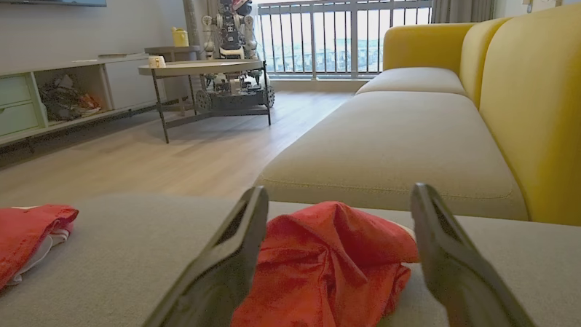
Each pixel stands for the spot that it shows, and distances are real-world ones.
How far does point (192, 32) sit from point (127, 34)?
25.27 inches

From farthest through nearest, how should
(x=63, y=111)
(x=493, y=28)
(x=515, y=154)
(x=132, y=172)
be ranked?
(x=63, y=111) → (x=132, y=172) → (x=493, y=28) → (x=515, y=154)

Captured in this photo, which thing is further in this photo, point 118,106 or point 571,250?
point 118,106

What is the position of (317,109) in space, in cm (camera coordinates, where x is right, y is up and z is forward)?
(24.5, 47.4, 316.5)

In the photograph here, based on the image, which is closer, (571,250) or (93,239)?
(571,250)

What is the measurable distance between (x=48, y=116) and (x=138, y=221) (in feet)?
7.74

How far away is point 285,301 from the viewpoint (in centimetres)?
24.3

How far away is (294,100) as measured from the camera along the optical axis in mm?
3644

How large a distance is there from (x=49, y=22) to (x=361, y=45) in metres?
2.80

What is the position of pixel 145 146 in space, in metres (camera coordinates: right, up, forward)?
(-0.898, 0.108, 2.361)

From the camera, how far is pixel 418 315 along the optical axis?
0.969ft

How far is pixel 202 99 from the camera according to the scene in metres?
3.25

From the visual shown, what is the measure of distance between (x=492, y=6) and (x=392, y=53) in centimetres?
122.8

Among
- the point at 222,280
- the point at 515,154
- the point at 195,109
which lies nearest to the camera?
the point at 222,280

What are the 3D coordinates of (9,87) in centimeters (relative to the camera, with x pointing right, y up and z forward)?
(-149.7, 40.6, 206.8)

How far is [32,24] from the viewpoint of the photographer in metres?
2.49

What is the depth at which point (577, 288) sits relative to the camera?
0.31 m

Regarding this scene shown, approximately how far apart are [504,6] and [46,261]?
3222 millimetres

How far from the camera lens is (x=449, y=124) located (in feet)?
3.34

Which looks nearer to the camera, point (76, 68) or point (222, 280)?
point (222, 280)

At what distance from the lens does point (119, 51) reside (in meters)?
3.13

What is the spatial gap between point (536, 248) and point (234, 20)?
9.979 ft

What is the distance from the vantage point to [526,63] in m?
0.77
